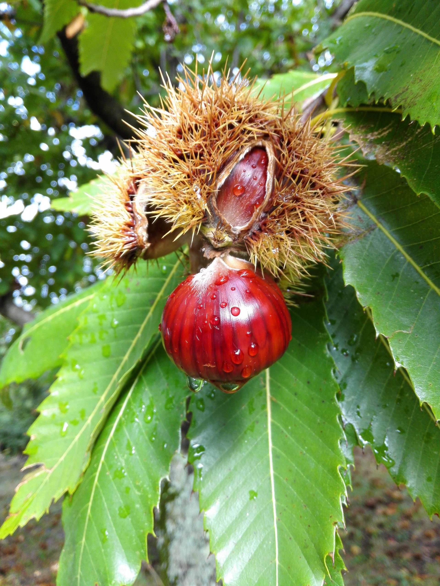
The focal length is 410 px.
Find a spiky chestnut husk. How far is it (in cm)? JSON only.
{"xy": [213, 166], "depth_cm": 10.4}
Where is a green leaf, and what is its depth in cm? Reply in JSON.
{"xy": [293, 85], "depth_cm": 15.8}
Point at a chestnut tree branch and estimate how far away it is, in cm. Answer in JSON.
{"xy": [98, 93], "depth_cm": 29.7}
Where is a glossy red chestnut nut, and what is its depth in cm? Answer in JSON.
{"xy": [226, 323], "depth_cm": 9.3}
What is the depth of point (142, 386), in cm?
14.6
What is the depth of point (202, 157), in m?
0.106
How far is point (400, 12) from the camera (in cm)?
11.3
